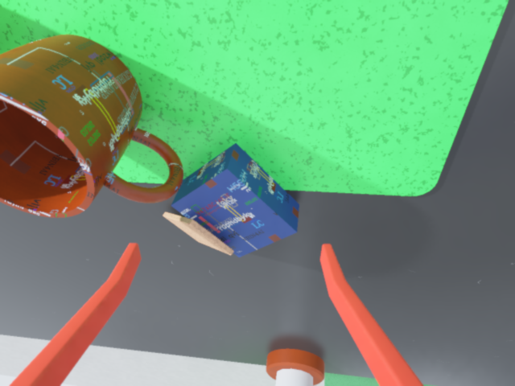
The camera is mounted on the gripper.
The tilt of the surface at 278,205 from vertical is 0°.
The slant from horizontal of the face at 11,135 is 87°.
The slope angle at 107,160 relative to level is 89°.
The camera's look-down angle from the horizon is 46°.
